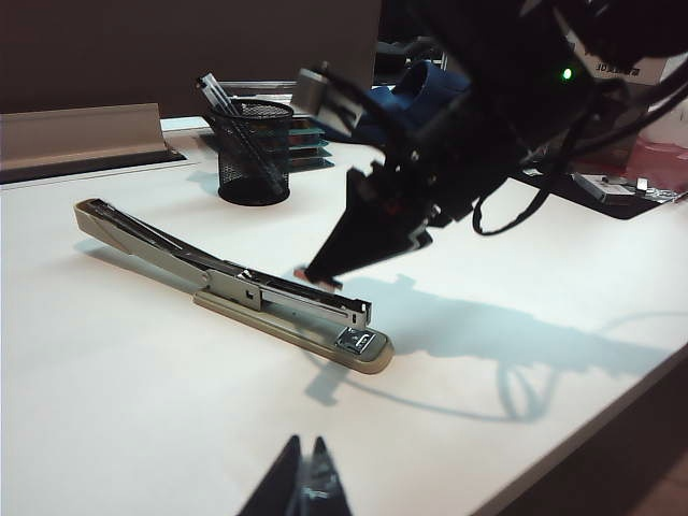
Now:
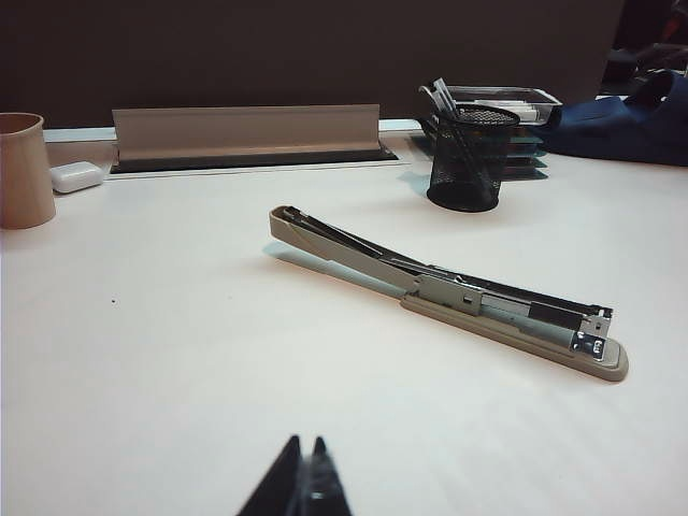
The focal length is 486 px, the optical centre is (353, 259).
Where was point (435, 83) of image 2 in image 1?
[205, 78]
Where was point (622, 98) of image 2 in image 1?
[390, 87]
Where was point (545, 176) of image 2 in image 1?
[332, 165]
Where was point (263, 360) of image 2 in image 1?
[33, 401]
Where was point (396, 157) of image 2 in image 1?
[183, 157]
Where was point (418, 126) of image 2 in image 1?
[205, 123]
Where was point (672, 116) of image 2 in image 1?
[430, 102]
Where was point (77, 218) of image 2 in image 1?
out of view
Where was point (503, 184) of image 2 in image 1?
[291, 176]
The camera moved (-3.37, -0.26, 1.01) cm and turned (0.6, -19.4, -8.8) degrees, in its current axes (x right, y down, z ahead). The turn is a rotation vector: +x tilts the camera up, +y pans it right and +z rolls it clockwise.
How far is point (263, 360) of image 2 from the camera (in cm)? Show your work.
In image 1: (33, 401)
Lens distortion: small
Without the rotation = (33, 401) rotated by (-0.6, 19.4, 8.8) degrees = (216, 354)
Parallax in x = 216 - 263 = -47 px
Pixels from centre = 216 - 353 = -137 px
Depth = (focal length · move right - pixels from centre · move ahead) / parallax = (486 · (-3.37) - (-137) · 1.01) / (-47) = (-1637.82 - (-138.37)) / (-47) = -1499.45 / (-47) = 31.9 cm
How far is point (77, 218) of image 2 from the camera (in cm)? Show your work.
In image 1: out of view, so can't triangulate
Estimated depth ≈ 49.0 cm
